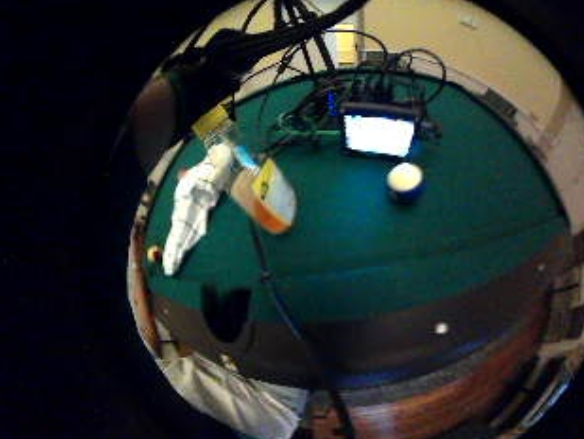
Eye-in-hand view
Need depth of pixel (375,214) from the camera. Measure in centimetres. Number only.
20

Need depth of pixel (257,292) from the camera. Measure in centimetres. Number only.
23

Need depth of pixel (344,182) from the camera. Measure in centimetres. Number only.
25

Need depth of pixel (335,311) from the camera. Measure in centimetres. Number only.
18

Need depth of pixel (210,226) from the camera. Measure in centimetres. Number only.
35

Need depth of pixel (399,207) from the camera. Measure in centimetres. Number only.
19

